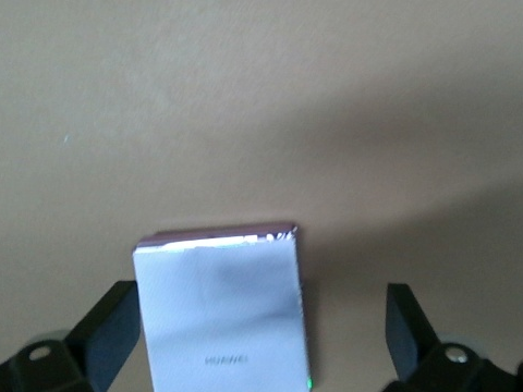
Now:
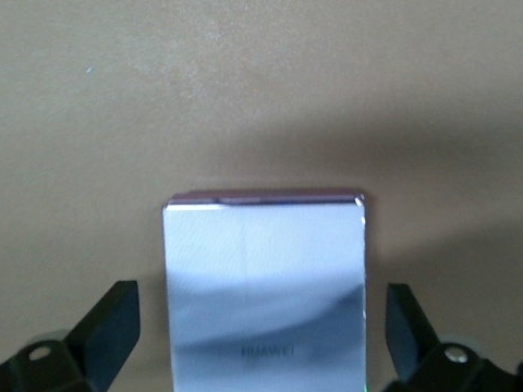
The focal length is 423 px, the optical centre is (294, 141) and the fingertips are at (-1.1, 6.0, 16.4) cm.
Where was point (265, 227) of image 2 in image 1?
[215, 261]
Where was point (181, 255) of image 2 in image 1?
[150, 287]
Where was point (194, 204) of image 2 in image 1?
[157, 245]
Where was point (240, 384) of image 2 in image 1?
[207, 387]
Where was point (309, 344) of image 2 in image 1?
[261, 353]
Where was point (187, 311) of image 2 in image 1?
[159, 333]
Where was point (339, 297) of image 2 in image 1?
[280, 313]
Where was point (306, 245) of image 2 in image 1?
[250, 273]
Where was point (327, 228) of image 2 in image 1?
[265, 259]
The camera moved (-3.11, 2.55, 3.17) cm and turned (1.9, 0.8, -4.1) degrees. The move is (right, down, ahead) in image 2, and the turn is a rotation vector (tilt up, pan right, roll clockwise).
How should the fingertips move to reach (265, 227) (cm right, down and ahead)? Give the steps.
Same point in image 1: (215, 261)
Lens distortion: small
With the camera's turn undone = (215, 261) rotated by (-1.9, -0.8, 4.1) degrees = (199, 270)
Disparity in x = 199 - 265 = -66 px
Pixels from centre = 199 - 294 = -95 px
Depth = (focal length * move right - pixels from centre * move ahead) / disparity = (423 * (-3.11) - (-95) * 3.17) / (-66) = (-1315.53 - (-301.15)) / (-66) = -1014.38 / (-66) = 15.4 cm
Right of the camera = (x - centre x) * depth / focal length = (265 - 294) * 15.4 / 423 = -1.1 cm
Down from the camera = (y - centre y) * depth / focal length = (227 - 141) * 15.4 / 423 = 3.1 cm
Offset = (right, down, depth) - fingertips = (-1.1, 3.1, 15.4) - (-1.1, 6.0, 16.4) = (0.0, -2.9, -1.0) cm
Would closing now pinch that exact spot? no
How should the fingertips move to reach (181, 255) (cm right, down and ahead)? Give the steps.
Same point in image 1: (150, 287)
Lens distortion: small
With the camera's turn undone = (150, 287) rotated by (-1.9, -0.8, 4.1) degrees = (131, 293)
Disparity in x = 131 - 181 = -50 px
Pixels from centre = 131 - 294 = -163 px
Depth = (focal length * move right - pixels from centre * move ahead) / disparity = (423 * (-3.11) - (-163) * 3.17) / (-50) = (-1315.53 - (-516.71)) / (-50) = -798.82 / (-50) = 16.0 cm
Right of the camera = (x - centre x) * depth / focal length = (181 - 294) * 16.0 / 423 = -4.3 cm
Down from the camera = (y - centre y) * depth / focal length = (255 - 141) * 16.0 / 423 = 4.3 cm
Offset = (right, down, depth) - fingertips = (-4.3, 4.3, 16.0) - (-1.1, 6.0, 16.4) = (-3.2, -1.7, -0.4) cm
Would closing now pinch that exact spot? maybe
